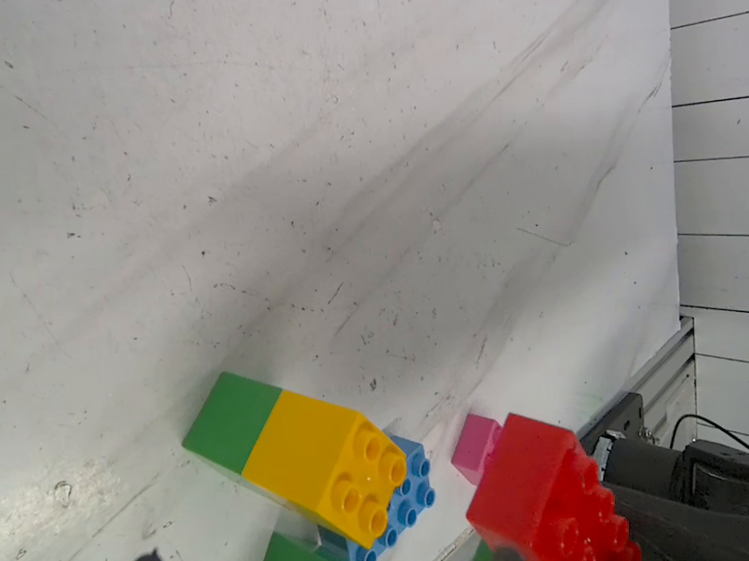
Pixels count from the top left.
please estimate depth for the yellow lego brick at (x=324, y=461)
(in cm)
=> 18.8 cm.
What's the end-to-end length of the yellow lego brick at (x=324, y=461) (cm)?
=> 4.7 cm.
